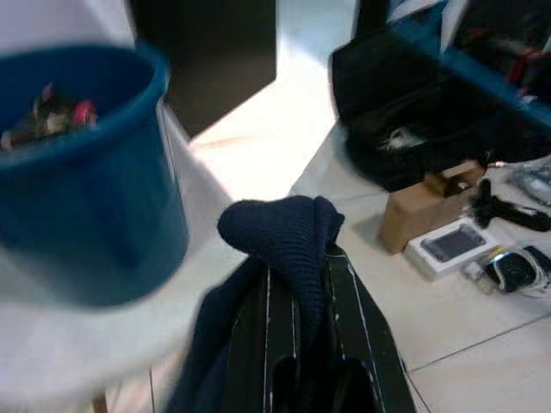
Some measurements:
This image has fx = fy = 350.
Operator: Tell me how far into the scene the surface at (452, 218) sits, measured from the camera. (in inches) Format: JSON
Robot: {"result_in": 39.8}
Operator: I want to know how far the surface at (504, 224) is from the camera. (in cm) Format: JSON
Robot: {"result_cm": 109.6}
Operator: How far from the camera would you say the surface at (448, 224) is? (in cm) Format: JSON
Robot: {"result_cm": 102.3}
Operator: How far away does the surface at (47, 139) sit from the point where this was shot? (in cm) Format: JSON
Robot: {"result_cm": 42.3}
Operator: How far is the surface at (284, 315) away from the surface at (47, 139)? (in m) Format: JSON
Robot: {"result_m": 0.465}
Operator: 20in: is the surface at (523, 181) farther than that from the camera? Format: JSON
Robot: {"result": true}
